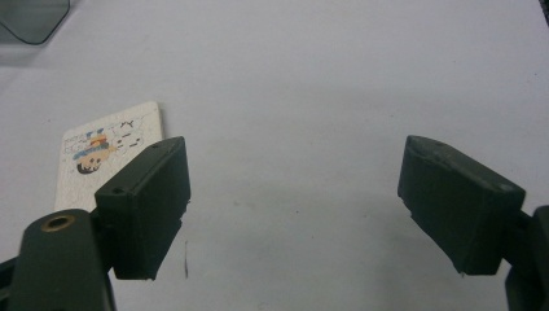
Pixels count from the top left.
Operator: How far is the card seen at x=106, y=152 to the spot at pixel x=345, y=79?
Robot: ~5.2 inches
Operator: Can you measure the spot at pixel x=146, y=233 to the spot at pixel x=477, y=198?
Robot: ~3.1 inches
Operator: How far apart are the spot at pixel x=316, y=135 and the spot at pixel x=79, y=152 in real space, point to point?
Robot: ~5.0 inches
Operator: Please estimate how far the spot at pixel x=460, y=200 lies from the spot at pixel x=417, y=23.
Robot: ~5.5 inches
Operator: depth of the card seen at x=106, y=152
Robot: ~5.8 inches
